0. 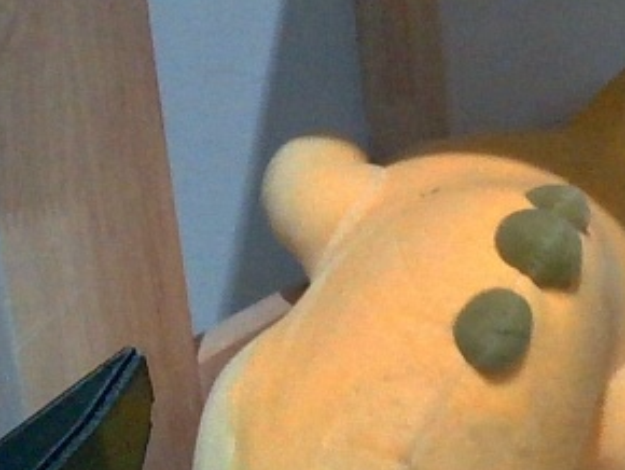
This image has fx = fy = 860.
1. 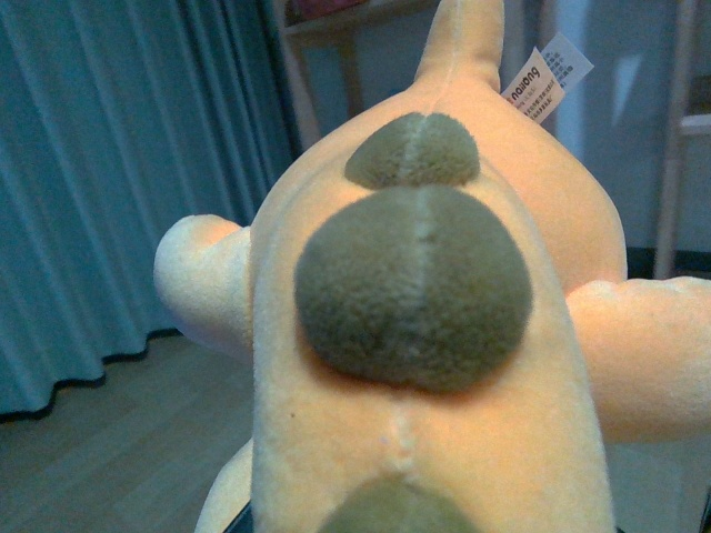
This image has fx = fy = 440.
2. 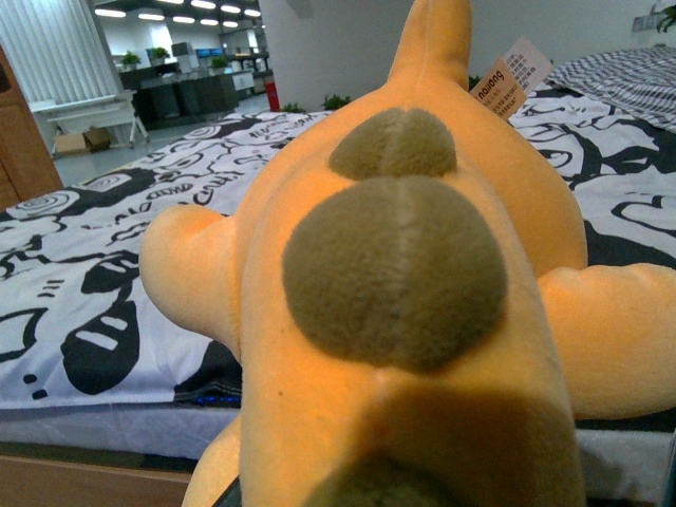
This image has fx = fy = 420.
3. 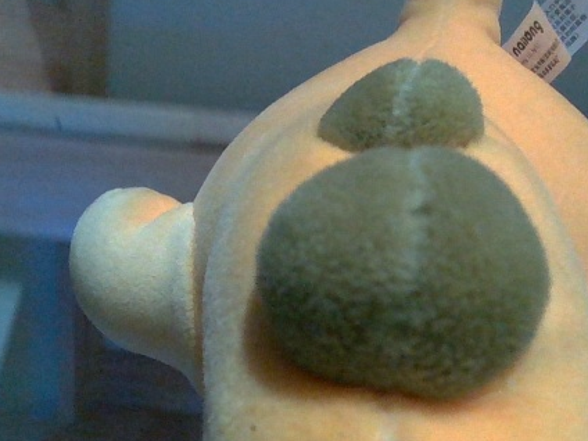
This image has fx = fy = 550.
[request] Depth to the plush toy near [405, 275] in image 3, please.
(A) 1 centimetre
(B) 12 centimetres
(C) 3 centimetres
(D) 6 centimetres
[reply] D
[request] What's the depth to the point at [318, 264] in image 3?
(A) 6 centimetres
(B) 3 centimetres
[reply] A
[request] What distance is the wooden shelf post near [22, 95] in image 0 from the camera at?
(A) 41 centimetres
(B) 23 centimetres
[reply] B
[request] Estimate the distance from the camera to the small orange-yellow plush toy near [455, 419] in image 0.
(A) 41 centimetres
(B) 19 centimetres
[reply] B
